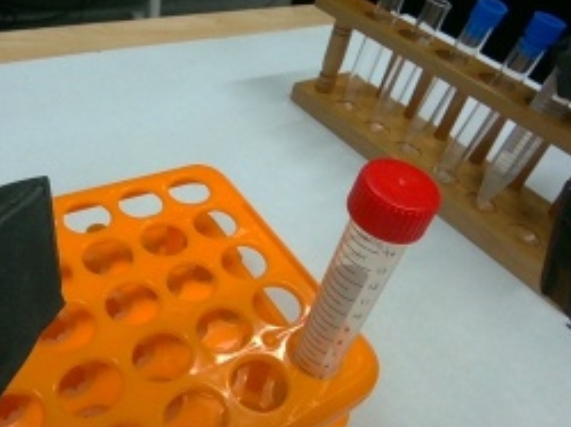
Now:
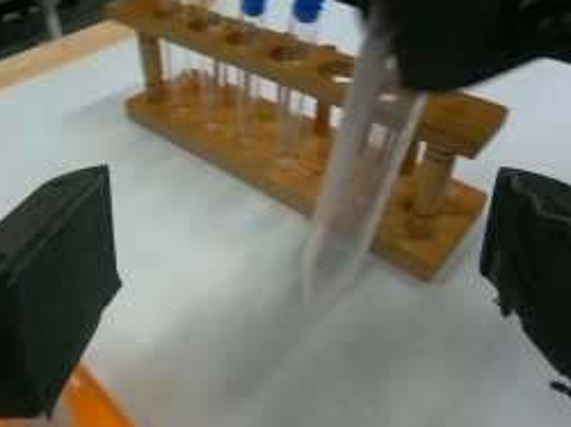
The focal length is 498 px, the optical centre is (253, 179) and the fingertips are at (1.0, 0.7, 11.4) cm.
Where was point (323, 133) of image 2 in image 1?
[478, 162]
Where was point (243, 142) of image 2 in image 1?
[403, 149]
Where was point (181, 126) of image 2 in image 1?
[348, 119]
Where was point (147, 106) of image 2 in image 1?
[315, 93]
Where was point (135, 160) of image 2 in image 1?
[298, 138]
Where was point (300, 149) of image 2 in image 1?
[458, 169]
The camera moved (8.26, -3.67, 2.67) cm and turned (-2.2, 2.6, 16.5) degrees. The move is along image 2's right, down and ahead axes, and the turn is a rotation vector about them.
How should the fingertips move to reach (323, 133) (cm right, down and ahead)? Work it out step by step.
Match in image 1: (478, 162)
Lens distortion: small
Corrected for the turn = (478, 162) rotated by (2.2, -2.6, -16.5) degrees = (436, 84)
Shift in x = 436 - 323 = 113 px
Pixels from centre = 436 - 253 = 183 px
Depth = (focal length * move right - pixels from centre * move ahead) / shift = (498 * 8.26 - 183 * 2.67) / 113 = (4113.48 - 488.61) / 113 = 3624.87 / 113 = 32.1 cm
Right of the camera = (x - centre x) * depth / focal length = (323 - 253) * 32.1 / 498 = 4.5 cm
Down from the camera = (y - centre y) * depth / focal length = (133 - 179) * 32.1 / 498 = -3.0 cm
Offset = (right, down, depth) - fingertips = (4.5, -3.0, 32.1) - (1.0, 0.7, 11.4) = (3.5, -3.7, 20.7) cm
If I closed now, would that point be between the fingertips? no
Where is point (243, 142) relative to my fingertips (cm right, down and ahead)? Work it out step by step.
Match in image 1: (403, 149)
Lens distortion: small
Corrected for the turn = (403, 149) rotated by (2.2, -2.6, -16.5) degrees = (362, 93)
Shift in x = 362 - 243 = 119 px
Pixels from centre = 362 - 253 = 109 px
Depth = (focal length * move right - pixels from centre * move ahead) / shift = (498 * 8.26 - 109 * 2.67) / 119 = (4113.48 - 291.03) / 119 = 3822.45 / 119 = 32.1 cm
Right of the camera = (x - centre x) * depth / focal length = (243 - 253) * 32.1 / 498 = -0.6 cm
Down from the camera = (y - centre y) * depth / focal length = (142 - 179) * 32.1 / 498 = -2.4 cm
Offset = (right, down, depth) - fingertips = (-0.6, -2.4, 32.1) - (1.0, 0.7, 11.4) = (-1.6, -3.1, 20.7) cm
If I closed now, would that point be between the fingertips? no
